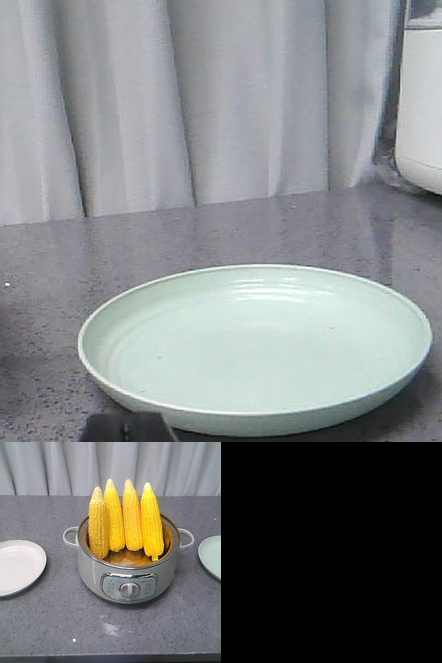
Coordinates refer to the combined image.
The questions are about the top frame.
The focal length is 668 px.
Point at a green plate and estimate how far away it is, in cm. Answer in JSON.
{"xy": [255, 346], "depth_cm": 41.5}
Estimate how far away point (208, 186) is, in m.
0.787
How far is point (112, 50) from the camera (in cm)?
73.2
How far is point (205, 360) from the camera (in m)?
0.407
